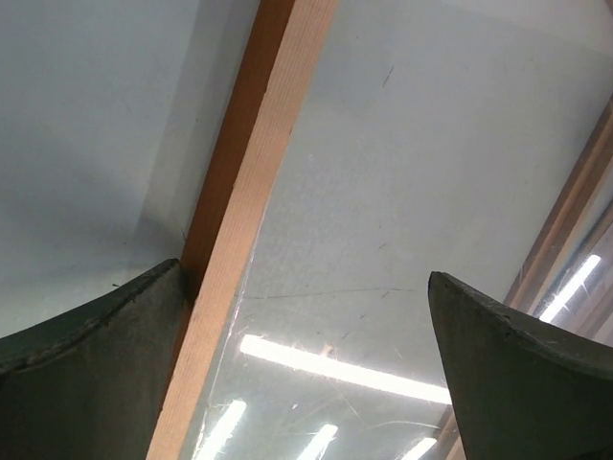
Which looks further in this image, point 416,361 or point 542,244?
point 542,244

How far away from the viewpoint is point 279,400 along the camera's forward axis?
0.760 ft

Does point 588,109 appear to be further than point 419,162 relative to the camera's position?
Yes

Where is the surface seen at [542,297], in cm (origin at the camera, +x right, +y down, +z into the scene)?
(25.2, 7.2, 43.3)

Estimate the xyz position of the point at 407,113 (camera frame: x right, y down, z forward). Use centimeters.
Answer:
(4.8, -5.6, 19.6)

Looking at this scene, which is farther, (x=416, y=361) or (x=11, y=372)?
(x=416, y=361)

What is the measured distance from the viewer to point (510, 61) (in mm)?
227

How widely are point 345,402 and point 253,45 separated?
23.1 centimetres

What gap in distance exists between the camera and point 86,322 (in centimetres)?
9.4

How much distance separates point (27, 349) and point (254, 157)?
3.23 inches

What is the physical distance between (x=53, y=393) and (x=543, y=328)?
0.328 ft

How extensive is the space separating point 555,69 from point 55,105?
27.8cm

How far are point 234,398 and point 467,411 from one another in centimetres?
13.1

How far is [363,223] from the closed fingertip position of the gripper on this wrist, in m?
0.070

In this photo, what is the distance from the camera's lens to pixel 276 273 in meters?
0.189

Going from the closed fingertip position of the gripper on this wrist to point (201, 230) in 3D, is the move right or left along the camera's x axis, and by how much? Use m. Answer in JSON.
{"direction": "left", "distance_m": 0.038}

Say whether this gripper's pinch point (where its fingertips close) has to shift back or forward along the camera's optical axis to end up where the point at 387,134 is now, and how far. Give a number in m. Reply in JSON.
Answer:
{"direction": "forward", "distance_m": 0.044}

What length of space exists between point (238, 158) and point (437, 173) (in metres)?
0.136

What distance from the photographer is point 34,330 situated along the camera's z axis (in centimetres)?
9.1

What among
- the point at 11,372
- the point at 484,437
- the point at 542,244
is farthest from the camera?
the point at 542,244

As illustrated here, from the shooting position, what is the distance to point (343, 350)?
0.816 feet

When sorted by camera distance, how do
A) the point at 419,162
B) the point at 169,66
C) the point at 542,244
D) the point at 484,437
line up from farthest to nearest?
the point at 542,244 > the point at 419,162 > the point at 169,66 > the point at 484,437

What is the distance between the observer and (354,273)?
22.3 centimetres

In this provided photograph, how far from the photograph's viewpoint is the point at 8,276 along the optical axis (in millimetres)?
123

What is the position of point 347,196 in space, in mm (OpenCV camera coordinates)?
(19, -16, 195)

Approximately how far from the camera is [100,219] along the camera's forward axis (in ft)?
0.433

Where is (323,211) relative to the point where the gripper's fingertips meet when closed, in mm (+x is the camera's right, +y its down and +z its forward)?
(7, -27, 41)
